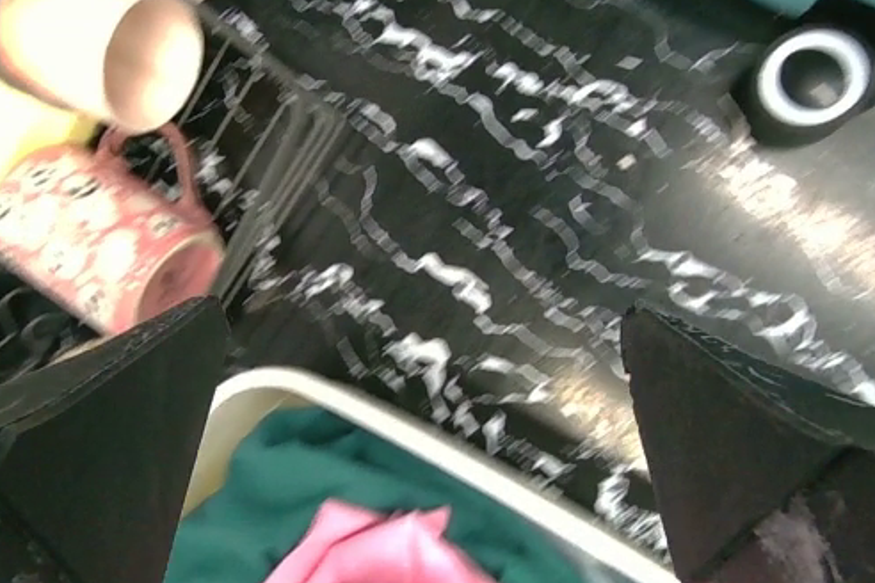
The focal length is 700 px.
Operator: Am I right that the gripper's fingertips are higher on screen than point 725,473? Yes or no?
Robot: yes
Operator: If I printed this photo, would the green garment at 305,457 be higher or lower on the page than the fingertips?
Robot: lower
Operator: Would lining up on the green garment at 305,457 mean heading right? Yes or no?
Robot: no
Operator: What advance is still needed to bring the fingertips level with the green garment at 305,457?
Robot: 53 millimetres
